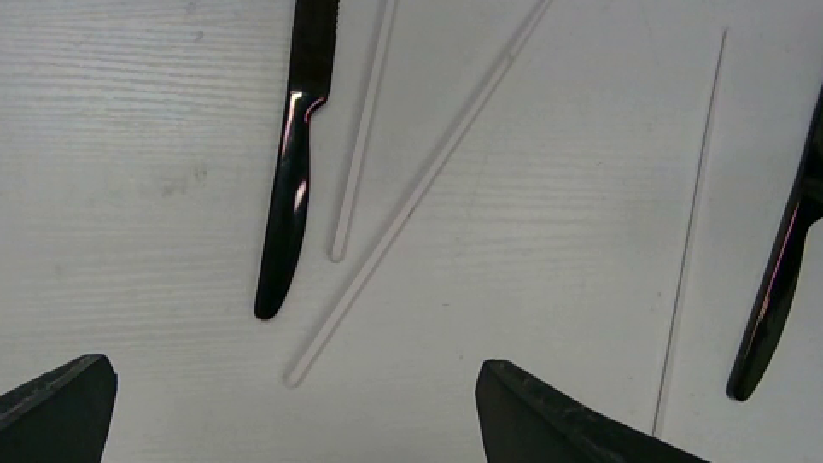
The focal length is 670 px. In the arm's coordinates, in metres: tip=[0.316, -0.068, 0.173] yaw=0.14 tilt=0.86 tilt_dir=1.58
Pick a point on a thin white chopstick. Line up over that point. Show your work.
Thin white chopstick: pixel (506, 58)
Going straight down, the gripper lands at: (257, 321)
Gap right in the picture ≈ 0.114 m
Gap up in the picture ≈ 0.122 m
Picture right, in the arm's axes = (cos(yaw), sin(yaw)) = (cos(0.14), sin(0.14)) = (0.990, 0.140)
Picture up, in the arm's axes = (-sin(yaw), cos(yaw)) = (-0.140, 0.990)
Move = gap right × picture right + gap up × picture up = 0.114 × (0.990, 0.140) + 0.122 × (-0.140, 0.990) = (0.096, 0.137) m
New position = tip + move = (0.316, -0.068) + (0.096, 0.137) = (0.412, 0.069) m
Length of the move = √(0.096² + 0.137²) = 0.167 m
Lined up before moving (within 0.02 m)? 0.167 ≥ 0.02, so no
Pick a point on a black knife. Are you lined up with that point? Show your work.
Black knife: pixel (810, 195)
Going straight down, the gripper lands at: (257, 321)
Gap right in the picture ≈ 0.276 m
Gap up in the picture ≈ 0.063 m
Picture right, in the arm's axes = (cos(yaw), sin(yaw)) = (cos(0.14), sin(0.14)) = (0.990, 0.140)
Picture up, in the arm's axes = (-sin(yaw), cos(yaw)) = (-0.140, 0.990)
Move = gap right × picture right + gap up × picture up = 0.276 × (0.990, 0.140) + 0.063 × (-0.140, 0.990) = (0.264, 0.101) m
New position = tip + move = (0.316, -0.068) + (0.264, 0.101) = (0.580, 0.033) m
Length of the move = √(0.264² + 0.101²) = 0.283 m
Lined up (within 0.02 m)? 0.283 ≥ 0.02, so no
